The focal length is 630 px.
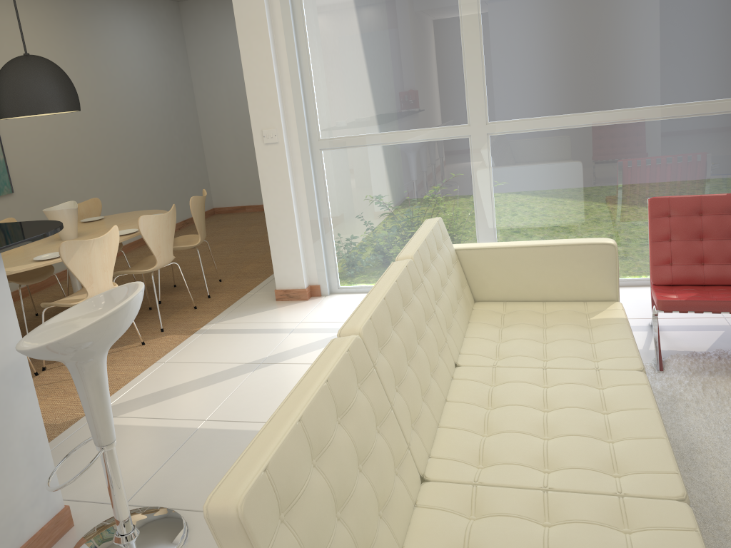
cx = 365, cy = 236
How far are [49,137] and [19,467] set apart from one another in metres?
5.19

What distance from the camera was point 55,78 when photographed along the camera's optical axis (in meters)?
4.69

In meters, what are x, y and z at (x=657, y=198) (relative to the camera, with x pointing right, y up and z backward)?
(1.68, 0.22, -3.63)

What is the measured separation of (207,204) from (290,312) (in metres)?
5.31

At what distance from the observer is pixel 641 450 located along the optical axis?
1.92m

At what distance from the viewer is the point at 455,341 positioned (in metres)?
2.73

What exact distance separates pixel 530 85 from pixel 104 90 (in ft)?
17.6

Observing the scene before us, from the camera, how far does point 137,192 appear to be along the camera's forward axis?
8.11 meters

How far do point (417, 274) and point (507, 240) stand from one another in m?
2.39

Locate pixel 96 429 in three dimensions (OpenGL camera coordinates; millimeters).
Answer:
(-967, -691, -2267)

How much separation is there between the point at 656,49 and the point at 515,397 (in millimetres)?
2964

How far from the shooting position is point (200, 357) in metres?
4.23

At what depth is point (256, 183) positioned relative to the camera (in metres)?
9.64

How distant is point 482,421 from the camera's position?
86.1 inches

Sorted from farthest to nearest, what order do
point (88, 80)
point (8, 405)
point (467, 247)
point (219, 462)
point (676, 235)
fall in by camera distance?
point (88, 80) > point (676, 235) > point (467, 247) > point (219, 462) > point (8, 405)

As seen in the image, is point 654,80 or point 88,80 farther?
point 88,80

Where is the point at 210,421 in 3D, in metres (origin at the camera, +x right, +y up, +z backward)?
(-0.82, -0.98, -3.34)

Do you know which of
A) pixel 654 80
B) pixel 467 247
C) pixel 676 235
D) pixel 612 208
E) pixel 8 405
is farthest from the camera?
pixel 612 208

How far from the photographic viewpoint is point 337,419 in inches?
61.1

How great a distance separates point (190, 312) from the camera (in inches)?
205

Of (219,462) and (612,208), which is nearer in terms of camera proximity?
(219,462)

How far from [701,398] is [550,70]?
240cm
